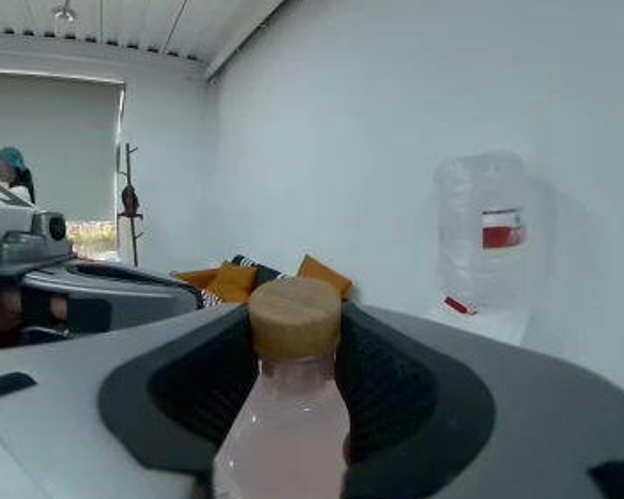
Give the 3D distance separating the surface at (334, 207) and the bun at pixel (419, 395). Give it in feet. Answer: Bun not visible.
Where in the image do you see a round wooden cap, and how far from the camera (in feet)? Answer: (297, 317), 0.3 feet
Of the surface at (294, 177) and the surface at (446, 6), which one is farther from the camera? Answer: The surface at (294, 177).
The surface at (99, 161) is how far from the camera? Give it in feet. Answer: 8.0 feet.
